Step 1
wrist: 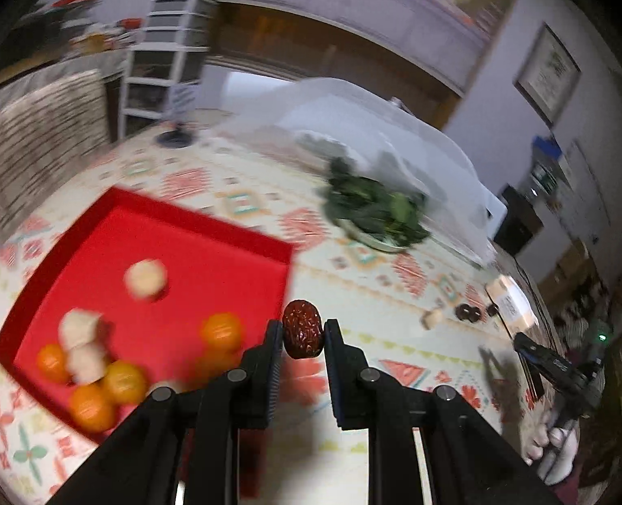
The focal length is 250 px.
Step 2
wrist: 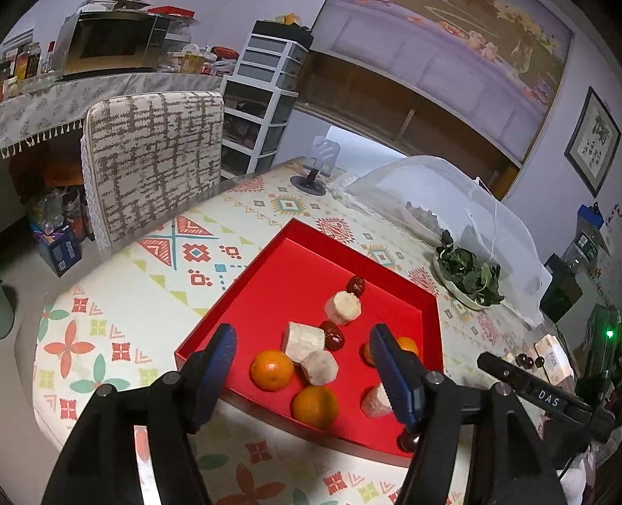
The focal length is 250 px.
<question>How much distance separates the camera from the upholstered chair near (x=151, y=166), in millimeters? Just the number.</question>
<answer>417</answer>
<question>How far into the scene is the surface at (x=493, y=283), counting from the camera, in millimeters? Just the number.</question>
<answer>408</answer>
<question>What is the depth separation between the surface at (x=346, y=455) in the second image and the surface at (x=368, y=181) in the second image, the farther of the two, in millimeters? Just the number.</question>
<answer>383</answer>
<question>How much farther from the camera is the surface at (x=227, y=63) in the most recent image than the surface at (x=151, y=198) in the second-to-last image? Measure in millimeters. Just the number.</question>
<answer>907</answer>
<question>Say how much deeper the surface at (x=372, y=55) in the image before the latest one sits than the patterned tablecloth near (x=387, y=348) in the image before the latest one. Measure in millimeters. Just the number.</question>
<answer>810</answer>
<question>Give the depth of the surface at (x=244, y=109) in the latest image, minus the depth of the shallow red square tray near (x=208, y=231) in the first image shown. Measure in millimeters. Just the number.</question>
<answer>1002</answer>
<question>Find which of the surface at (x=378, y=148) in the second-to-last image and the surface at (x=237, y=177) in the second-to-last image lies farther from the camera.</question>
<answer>surface at (x=378, y=148) in the second-to-last image</answer>
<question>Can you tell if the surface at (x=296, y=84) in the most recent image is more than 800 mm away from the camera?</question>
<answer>Yep.</answer>
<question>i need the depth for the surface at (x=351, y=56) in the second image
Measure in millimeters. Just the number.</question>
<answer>1124</answer>
